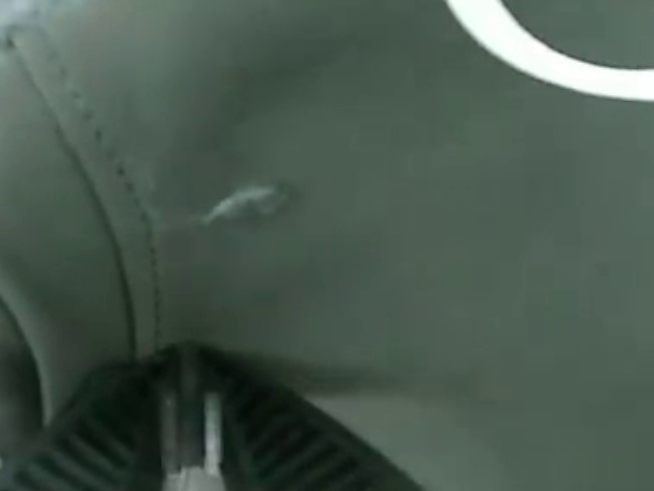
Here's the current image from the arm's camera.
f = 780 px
Can you tell how far the spot at 412,51 is from the camera?
Options: 60 mm | 206 mm | 111 mm
111 mm
What distance separates the spot at 122,455 from the camera?
Options: 152 mm | 65 mm | 233 mm | 99 mm
99 mm
the depth at the spot at 314,453?
Options: 102 mm | 429 mm | 209 mm | 49 mm
102 mm
Tell me the distance from the viewpoint to the spot at 11,361.
Options: 111 mm | 66 mm | 39 mm | 188 mm
111 mm
Tell me the distance from the viewpoint to the spot at 451,387.
Options: 124 mm | 242 mm | 63 mm
124 mm
Estimate the true distance between the spot at 11,361 and the spot at 122,455. (in mm)
25 mm
Depth of the spot at 387,321 from the viewer?
Options: 77 mm | 120 mm | 187 mm | 49 mm
120 mm
Would you say the spot at 59,311 sits under 200 mm away from the camera?
Options: No | Yes
Yes
